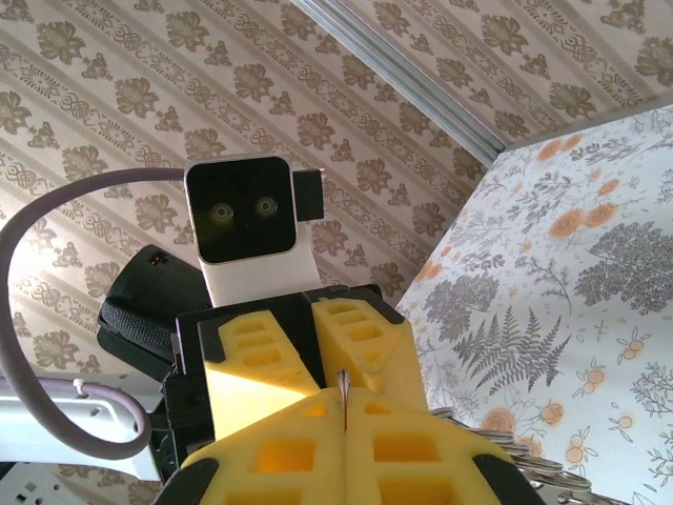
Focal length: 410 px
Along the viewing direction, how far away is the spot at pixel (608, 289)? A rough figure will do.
353 millimetres.

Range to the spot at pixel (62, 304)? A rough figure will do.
684 millimetres.

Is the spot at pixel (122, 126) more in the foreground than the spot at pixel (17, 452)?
No.

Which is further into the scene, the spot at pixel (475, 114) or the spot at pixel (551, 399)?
The spot at pixel (475, 114).

